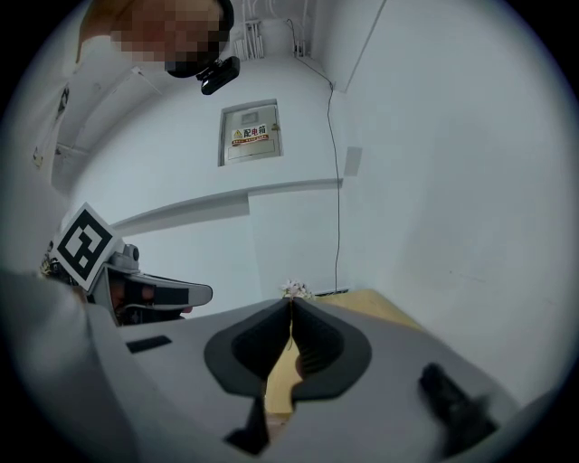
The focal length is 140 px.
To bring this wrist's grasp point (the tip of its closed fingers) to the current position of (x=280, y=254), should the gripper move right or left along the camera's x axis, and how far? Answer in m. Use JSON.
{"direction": "left", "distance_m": 0.071}

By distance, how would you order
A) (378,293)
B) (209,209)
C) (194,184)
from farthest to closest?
(209,209)
(194,184)
(378,293)

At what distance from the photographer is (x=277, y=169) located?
844 millimetres

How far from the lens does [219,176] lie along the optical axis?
2.755 ft

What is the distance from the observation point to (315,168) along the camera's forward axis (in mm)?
845

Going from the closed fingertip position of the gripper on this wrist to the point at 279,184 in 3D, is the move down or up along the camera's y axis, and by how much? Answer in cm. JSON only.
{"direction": "up", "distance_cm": 35.0}

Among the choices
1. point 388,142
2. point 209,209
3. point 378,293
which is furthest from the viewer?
point 209,209

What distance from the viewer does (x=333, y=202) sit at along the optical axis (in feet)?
2.965

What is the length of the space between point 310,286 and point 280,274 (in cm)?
22.5

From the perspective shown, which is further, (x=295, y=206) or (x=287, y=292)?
(x=295, y=206)

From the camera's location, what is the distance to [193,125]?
0.839 metres

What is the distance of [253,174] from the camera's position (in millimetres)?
842

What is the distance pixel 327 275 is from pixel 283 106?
1.316m

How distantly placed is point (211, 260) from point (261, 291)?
0.486m

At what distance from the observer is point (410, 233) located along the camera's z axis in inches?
18.89

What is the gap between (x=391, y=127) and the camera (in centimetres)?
45.4

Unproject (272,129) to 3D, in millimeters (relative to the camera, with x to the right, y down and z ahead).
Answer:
(-141, -754, 886)

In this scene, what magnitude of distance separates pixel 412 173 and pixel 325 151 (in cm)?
58.4

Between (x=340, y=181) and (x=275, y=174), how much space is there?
449 millimetres

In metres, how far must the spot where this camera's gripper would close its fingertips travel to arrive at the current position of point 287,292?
0.549

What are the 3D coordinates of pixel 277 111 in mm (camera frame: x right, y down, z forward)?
(-114, -943, 884)

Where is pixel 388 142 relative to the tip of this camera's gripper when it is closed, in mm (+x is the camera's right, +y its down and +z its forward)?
(465, -470, 396)

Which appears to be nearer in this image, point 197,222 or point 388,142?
point 388,142

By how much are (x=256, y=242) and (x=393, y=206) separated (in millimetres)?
826

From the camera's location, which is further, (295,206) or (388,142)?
(295,206)

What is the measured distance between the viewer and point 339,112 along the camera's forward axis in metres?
0.724

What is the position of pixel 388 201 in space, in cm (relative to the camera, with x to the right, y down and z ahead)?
(48.4, -14.6, 59.5)
